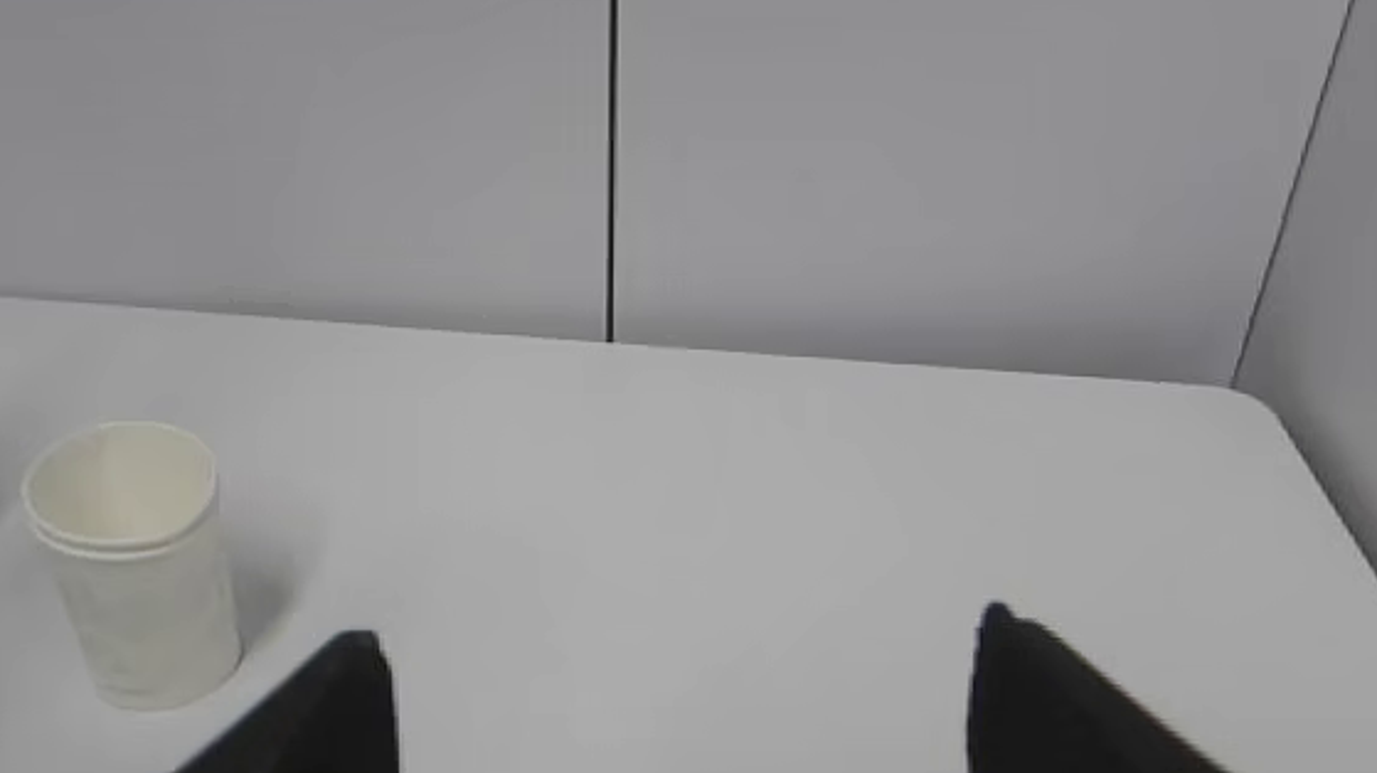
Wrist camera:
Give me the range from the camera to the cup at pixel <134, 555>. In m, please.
It's about 0.413 m away.

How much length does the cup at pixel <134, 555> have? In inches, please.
around 4.2 in

